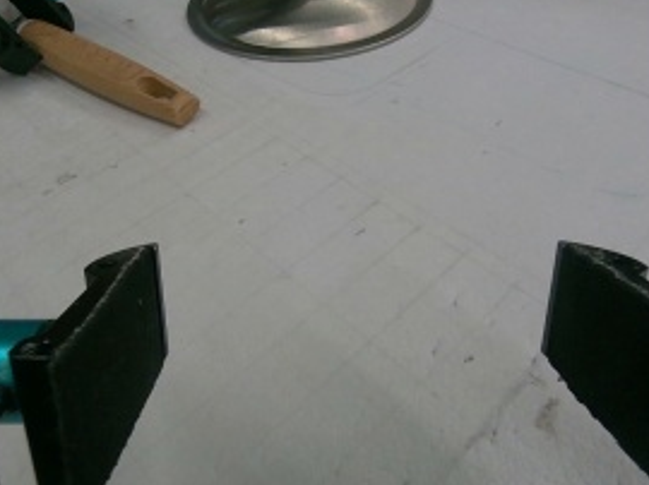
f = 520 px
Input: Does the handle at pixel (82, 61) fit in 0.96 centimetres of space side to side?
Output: No.
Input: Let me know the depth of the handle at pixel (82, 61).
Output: 25.8 centimetres.
